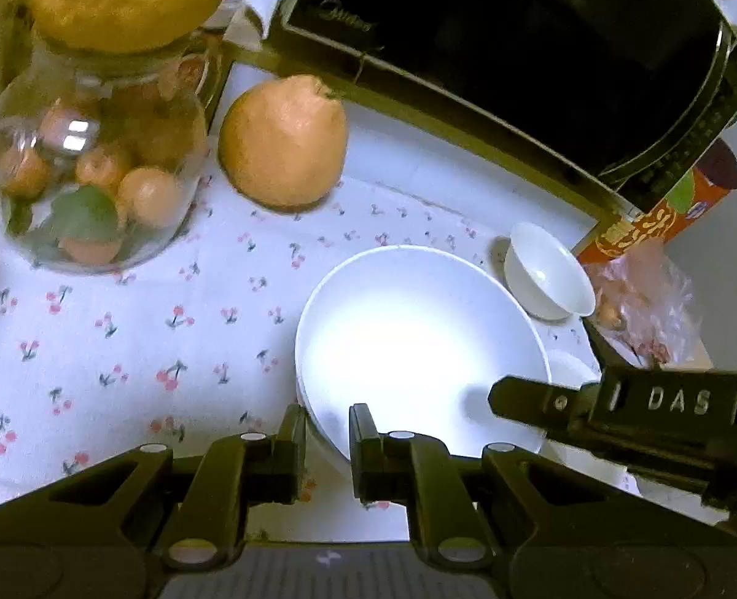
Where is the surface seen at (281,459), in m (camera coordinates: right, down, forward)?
(-0.020, 0.037, 0.100)

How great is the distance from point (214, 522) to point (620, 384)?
0.389ft

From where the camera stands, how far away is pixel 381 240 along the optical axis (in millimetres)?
378

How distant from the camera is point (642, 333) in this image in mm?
639

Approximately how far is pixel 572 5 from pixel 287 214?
279 millimetres

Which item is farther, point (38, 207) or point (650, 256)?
point (650, 256)

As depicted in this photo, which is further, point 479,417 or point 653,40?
point 653,40

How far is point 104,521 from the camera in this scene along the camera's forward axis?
5.8 cm

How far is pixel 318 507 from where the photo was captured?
8.32 inches

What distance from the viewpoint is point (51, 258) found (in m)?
0.204

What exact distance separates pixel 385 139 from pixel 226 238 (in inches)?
7.78

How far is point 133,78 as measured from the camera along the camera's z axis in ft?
0.564

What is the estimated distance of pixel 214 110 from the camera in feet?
1.172

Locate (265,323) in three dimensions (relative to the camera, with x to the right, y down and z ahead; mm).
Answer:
(-61, 14, 267)

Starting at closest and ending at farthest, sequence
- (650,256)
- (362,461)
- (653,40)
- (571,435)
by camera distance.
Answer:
(362,461) → (571,435) → (653,40) → (650,256)

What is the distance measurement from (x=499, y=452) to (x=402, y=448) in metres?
0.023

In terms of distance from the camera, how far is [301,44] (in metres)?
0.359

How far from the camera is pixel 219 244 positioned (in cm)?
28.4

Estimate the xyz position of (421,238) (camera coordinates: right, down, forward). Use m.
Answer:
(0.048, -0.055, 0.411)

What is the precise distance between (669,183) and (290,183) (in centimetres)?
42.1

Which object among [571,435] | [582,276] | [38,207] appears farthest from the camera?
[582,276]

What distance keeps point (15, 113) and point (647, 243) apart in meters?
0.817

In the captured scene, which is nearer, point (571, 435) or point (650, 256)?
point (571, 435)
